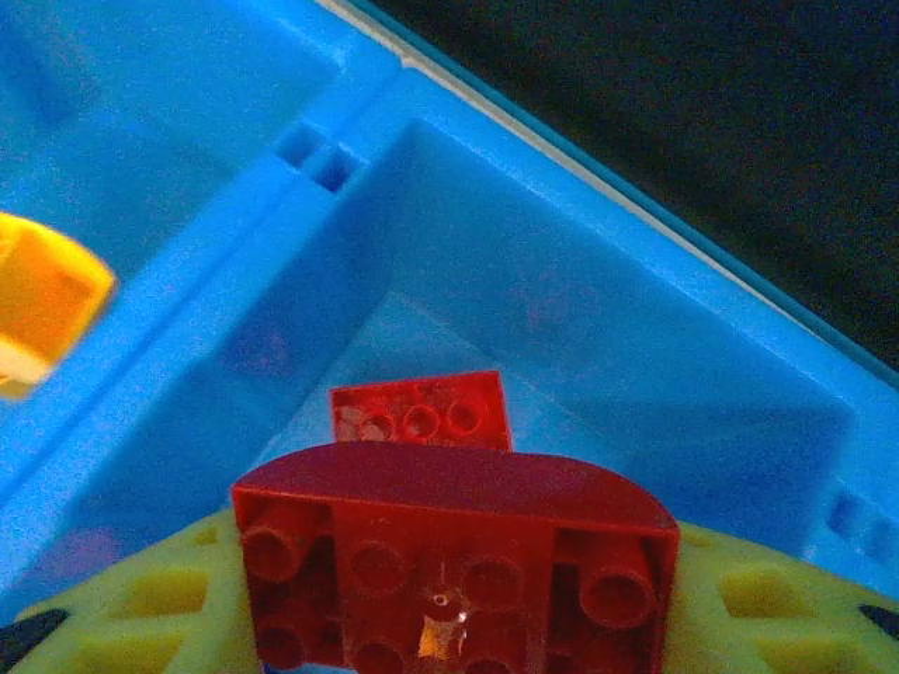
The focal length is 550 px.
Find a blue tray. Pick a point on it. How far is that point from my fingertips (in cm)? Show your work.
Where the fingertips would meet: pixel (459, 546), depth ~ 9.3 cm
Blue tray: pixel (419, 245), depth ~ 18.3 cm
Forward = object depth - fingertip depth = 18.3 - 9.3 = 9.0 cm
Right of the fingertips ~ -1.2 cm
Down from the fingertips ~ -6.7 cm
Distance = sqrt(forward**2 + right**2 + down**2) = sqrt(9.0**2 + (-1.2)**2 + (-6.7)**2) = 11.3 cm
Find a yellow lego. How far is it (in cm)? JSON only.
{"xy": [58, 287], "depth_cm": 14.4}
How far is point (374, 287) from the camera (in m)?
0.201
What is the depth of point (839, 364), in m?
0.135
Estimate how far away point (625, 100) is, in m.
0.259
